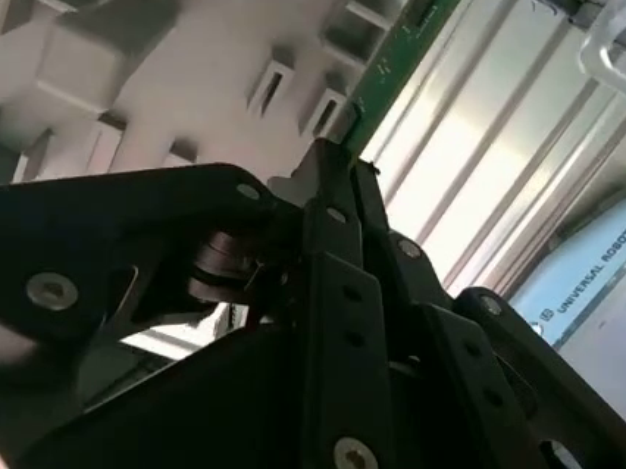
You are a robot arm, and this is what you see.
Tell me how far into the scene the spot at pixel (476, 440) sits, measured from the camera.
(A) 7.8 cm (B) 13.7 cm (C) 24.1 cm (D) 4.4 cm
A
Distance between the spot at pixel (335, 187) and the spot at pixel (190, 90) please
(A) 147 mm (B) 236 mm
B
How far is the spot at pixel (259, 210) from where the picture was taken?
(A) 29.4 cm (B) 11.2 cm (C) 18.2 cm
B
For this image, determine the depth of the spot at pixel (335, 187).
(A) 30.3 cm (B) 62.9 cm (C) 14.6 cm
C
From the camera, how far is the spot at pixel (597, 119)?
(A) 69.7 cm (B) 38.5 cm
B
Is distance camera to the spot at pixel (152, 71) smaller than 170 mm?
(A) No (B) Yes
A
